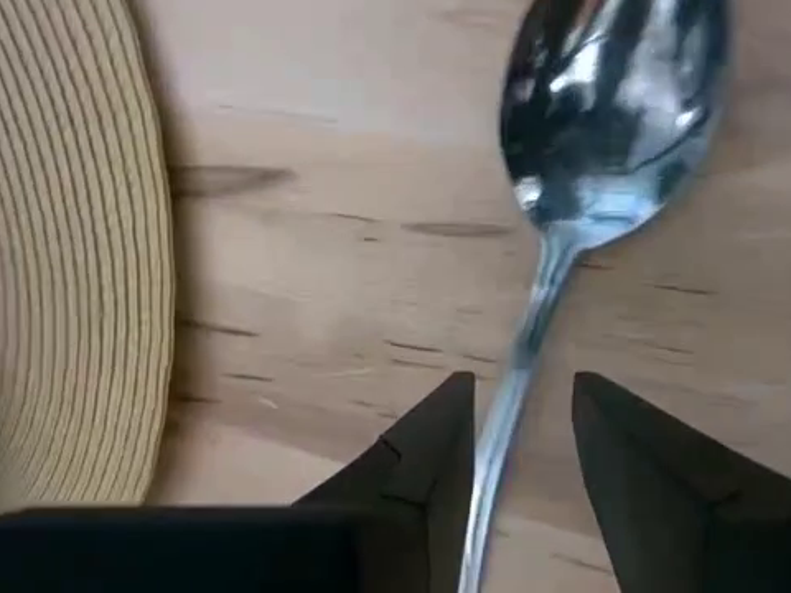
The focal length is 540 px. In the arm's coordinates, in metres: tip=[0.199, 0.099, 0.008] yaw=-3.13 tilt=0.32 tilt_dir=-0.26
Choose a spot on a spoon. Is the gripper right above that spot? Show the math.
Spoon: at (610, 99)
Going straight down, the gripper lands at: (538, 362)
Gap right in the picture ≈ 0.013 m
Gap up in the picture ≈ 0.057 m
Picture right, in the arm's axes = (cos(yaw), sin(yaw)) = (cos(-3.13), sin(-3.13)) = (-1.000, -0.012)
Picture up, in the arm's axes = (-sin(yaw), cos(yaw)) = (0.012, -1.000)
Move = gap right * picture right + gap up * picture up = 0.013 * (-1.000, -0.012) + 0.057 * (0.012, -1.000) = (-0.012, -0.057) m
Goal = tip + move = (0.199, 0.099) + (-0.012, -0.057) = (0.187, 0.042) m
Distance to move = sqrt((-0.012)^2 + (-0.057)^2) = 0.058 m
Lined up (within 0.02 m)? 0.058 >= 0.02, so no
